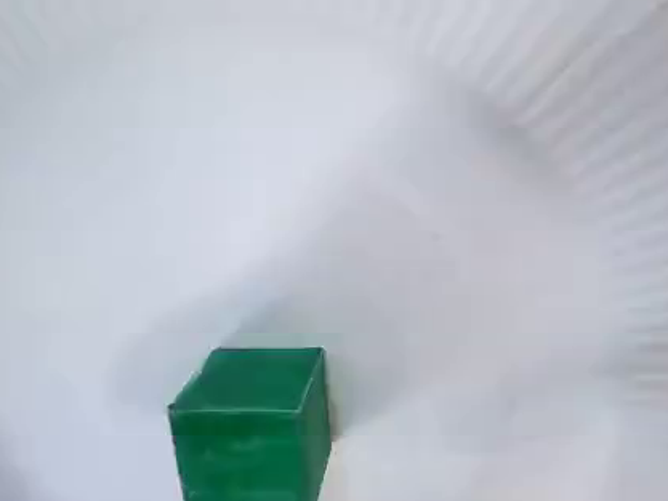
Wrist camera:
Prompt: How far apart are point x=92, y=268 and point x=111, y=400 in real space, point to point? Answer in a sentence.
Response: The real-world distance between point x=92, y=268 and point x=111, y=400 is approximately 31 mm.

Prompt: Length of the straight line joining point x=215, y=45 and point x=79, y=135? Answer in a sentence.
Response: As the crow flies, point x=215, y=45 to point x=79, y=135 is 29 mm.

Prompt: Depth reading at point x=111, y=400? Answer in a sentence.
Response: In camera coordinates, point x=111, y=400 has a depth of 113 mm.

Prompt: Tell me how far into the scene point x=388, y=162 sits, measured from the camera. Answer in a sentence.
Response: Point x=388, y=162 appears at a camera distance of 98 mm.

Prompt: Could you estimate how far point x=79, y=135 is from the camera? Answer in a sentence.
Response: From the viewpoint of this photo, point x=79, y=135 is 97 mm away.

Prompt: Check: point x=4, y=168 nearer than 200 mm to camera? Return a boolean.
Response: True

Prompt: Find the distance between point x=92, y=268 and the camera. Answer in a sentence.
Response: In camera coordinates, point x=92, y=268 has a depth of 104 mm.

